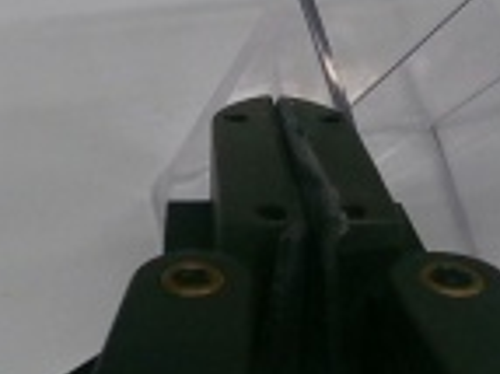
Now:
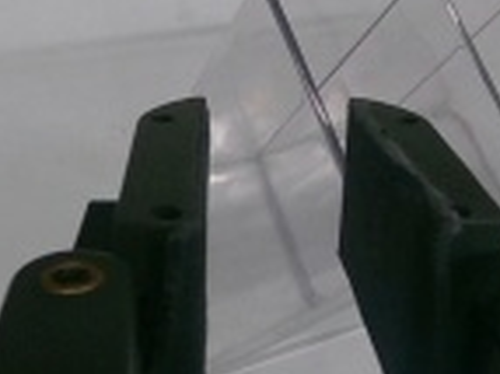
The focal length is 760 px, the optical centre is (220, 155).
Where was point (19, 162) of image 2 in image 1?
[51, 141]
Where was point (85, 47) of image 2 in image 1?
[132, 14]
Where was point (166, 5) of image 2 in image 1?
out of view
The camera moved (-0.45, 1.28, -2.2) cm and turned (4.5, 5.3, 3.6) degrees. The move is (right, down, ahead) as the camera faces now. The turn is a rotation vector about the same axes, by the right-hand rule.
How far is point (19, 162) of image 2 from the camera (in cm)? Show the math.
Same point in image 1: (51, 141)
Lens distortion: small
Corrected for the turn = (51, 141) rotated by (-4.5, -5.3, -3.6) degrees = (-24, 214)
Disparity in y = 214 - 162 = 52 px
Pixels from centre = 214 - 155 = 59 px
Depth = (focal length × move down - pixels from centre × move ahead) / disparity = (760 × 1.28 - 59 × (-2.2)) / 52 = (972.8 - (-129.8)) / 52 = 1102.6 / 52 = 21.2 cm
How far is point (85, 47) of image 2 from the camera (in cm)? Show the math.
Same point in image 1: (132, 14)
Lens distortion: small
Corrected for the turn = (132, 14) rotated by (-4.5, -5.3, -3.6) degrees = (54, 81)
Disparity in y = 81 - 47 = 34 px
Pixels from centre = 81 - 155 = -74 px
Depth = (focal length × move down - pixels from centre × move ahead) / disparity = (760 × 1.28 - (-74) × (-2.2)) / 34 = (972.8 - 162.8) / 34 = 810 / 34 = 23.8 cm
